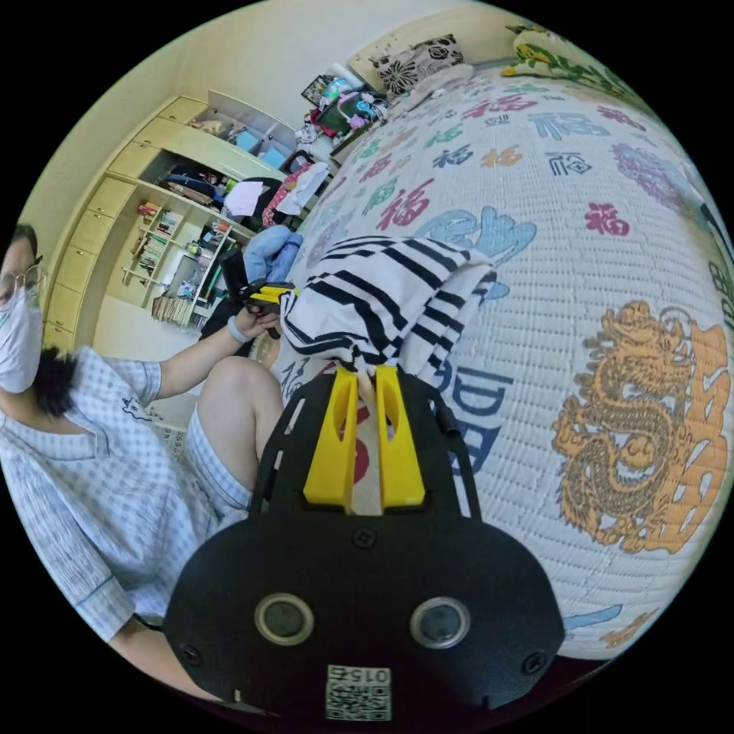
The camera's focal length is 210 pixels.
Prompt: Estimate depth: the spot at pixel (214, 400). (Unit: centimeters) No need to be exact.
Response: Approximately 28 centimeters.

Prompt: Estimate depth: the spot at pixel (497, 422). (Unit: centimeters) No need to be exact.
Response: Approximately 12 centimeters.

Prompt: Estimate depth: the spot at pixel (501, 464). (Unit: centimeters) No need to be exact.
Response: Approximately 11 centimeters.

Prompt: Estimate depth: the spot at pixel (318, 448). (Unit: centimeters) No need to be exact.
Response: Approximately 7 centimeters.

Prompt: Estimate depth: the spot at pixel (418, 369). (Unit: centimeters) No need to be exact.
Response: Approximately 15 centimeters.

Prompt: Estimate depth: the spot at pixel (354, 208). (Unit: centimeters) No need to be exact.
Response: Approximately 38 centimeters.

